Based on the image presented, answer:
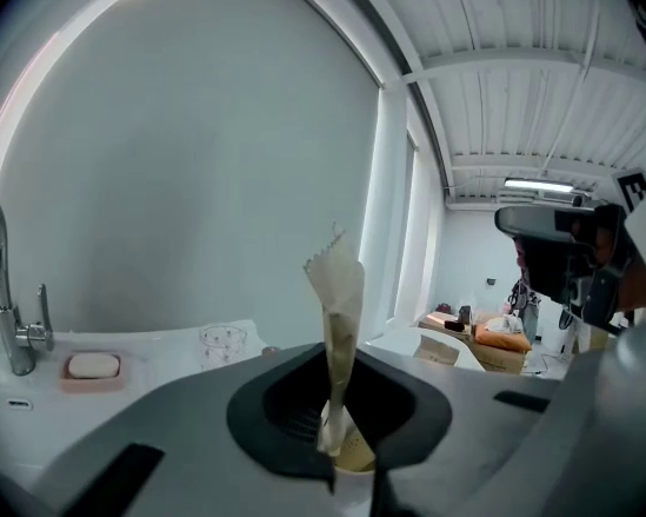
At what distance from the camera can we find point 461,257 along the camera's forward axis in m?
3.29

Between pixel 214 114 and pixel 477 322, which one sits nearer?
pixel 214 114

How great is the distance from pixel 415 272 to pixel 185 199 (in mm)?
2192

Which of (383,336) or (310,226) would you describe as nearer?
(310,226)

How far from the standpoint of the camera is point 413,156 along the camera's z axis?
6.423 ft

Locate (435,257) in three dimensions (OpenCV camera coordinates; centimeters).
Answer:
(191.2, -1.6, 268.2)

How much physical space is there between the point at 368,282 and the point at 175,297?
1015mm

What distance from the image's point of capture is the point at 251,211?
0.60 m

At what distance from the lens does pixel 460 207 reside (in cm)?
321.0

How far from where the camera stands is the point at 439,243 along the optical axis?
115.47 inches

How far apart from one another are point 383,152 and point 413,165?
3.973ft

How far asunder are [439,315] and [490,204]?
2.87 metres

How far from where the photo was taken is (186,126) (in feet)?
1.25

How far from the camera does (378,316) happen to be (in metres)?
1.13

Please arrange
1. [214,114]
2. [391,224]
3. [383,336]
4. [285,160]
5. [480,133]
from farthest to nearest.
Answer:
1. [480,133]
2. [383,336]
3. [391,224]
4. [285,160]
5. [214,114]

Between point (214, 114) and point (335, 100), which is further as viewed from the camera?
point (335, 100)

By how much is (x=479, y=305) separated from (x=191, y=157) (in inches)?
187.51

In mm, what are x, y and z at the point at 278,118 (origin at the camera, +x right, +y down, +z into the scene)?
(-188, -569, 603)

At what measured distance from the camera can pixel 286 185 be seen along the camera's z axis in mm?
692

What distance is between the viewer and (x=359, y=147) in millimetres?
1041

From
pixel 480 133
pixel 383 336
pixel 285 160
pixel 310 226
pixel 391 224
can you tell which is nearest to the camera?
pixel 285 160

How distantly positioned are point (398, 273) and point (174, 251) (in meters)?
2.06

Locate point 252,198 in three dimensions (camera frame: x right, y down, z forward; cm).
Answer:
(-25.2, -21.2, 59.2)
